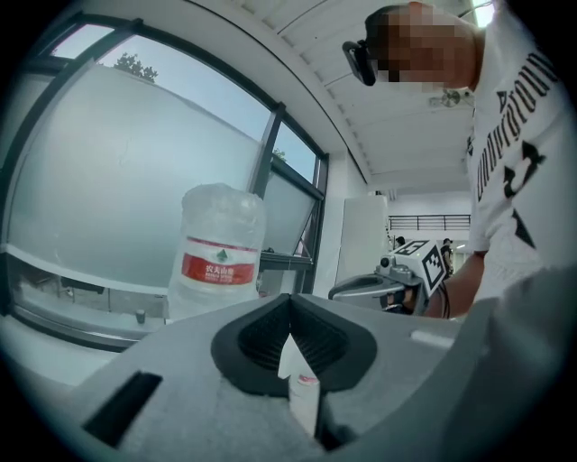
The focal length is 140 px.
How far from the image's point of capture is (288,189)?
1.335 meters

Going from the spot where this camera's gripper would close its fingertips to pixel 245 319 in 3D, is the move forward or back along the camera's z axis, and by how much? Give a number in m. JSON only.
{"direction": "back", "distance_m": 0.044}

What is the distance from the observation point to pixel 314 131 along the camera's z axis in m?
1.456

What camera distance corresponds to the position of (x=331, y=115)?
123.6 centimetres

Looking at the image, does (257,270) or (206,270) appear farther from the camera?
(257,270)

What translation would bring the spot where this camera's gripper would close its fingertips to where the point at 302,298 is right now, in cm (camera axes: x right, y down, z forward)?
(0.2, 0.0, -1.2)

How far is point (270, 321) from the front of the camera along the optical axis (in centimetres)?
7.9

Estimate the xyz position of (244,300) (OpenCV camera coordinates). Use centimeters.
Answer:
(-12.5, 20.5, 34.9)

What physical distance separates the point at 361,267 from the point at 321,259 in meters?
0.453

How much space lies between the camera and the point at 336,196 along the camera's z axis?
156.7cm

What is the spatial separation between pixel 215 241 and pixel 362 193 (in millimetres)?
2491

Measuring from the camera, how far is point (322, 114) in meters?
1.220

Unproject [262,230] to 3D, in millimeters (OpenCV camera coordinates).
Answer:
(-83, 6, 429)

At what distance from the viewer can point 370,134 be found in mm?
1538

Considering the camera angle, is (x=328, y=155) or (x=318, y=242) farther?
(x=328, y=155)

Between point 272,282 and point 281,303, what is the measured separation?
1.411m

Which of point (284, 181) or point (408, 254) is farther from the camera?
point (284, 181)

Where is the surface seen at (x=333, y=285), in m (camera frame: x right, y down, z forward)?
(0.460, 0.593, 1.320)

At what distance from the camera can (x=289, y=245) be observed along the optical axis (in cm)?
150.2

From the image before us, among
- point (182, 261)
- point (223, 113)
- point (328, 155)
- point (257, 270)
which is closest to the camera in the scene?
point (182, 261)

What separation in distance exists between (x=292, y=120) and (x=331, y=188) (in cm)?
93.3

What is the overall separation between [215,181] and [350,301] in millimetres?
961

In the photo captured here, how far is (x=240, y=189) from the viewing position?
0.949 metres

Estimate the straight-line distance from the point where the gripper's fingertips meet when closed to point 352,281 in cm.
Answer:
14.0

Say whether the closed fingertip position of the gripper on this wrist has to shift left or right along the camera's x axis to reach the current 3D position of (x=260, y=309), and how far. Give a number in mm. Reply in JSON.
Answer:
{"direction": "left", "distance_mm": 27}

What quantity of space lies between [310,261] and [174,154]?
1511 mm

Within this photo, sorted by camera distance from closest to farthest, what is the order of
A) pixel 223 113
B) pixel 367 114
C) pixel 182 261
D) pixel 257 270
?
pixel 182 261
pixel 257 270
pixel 223 113
pixel 367 114
